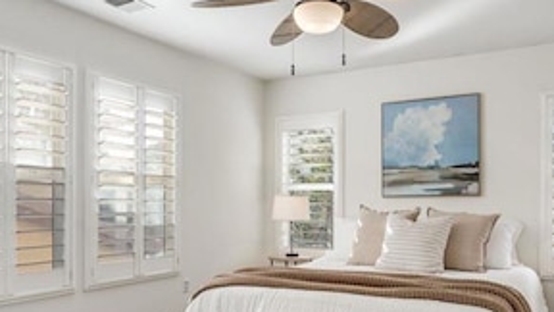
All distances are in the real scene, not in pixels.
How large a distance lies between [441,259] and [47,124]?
3.03 metres

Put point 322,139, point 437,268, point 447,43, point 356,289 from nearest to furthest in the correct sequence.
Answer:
point 356,289
point 437,268
point 447,43
point 322,139

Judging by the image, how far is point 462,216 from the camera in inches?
175

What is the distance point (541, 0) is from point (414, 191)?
2085mm

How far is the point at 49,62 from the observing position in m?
4.02

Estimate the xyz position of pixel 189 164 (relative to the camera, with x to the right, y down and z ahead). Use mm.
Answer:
(-810, 98, 5220)

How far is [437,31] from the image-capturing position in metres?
4.56

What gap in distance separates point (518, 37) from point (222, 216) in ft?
10.5

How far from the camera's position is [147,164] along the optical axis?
15.6ft

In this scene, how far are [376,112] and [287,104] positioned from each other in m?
1.09

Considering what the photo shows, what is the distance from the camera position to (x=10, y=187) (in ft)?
11.9

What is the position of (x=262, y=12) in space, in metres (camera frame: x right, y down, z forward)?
(-0.09, -1.06, 4.25)

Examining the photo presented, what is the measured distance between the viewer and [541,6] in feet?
13.0

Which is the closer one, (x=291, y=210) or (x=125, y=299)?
(x=125, y=299)

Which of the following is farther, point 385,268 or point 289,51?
point 289,51

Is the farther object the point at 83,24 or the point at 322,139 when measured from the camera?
the point at 322,139

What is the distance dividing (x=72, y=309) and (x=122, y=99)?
1695 mm

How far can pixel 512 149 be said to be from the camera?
15.9ft

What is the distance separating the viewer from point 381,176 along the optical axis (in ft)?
18.0

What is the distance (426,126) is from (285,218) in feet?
5.42

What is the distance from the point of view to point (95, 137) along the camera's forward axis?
14.1 ft

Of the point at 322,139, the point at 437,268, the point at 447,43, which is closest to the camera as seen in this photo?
the point at 437,268

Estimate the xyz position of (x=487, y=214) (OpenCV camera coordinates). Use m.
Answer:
(1.88, 0.53, 4.72)
